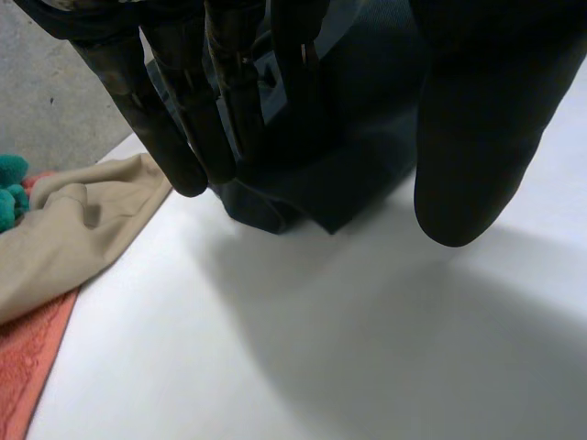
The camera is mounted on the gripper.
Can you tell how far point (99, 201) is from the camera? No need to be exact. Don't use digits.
two hundred sixty-four millimetres
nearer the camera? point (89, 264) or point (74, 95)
point (89, 264)
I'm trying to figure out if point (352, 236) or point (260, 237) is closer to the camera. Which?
point (352, 236)
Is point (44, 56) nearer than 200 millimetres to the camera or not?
no
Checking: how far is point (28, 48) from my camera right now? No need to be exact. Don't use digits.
four hundred twenty-four millimetres
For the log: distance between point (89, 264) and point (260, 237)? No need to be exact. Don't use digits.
one hundred seventeen millimetres
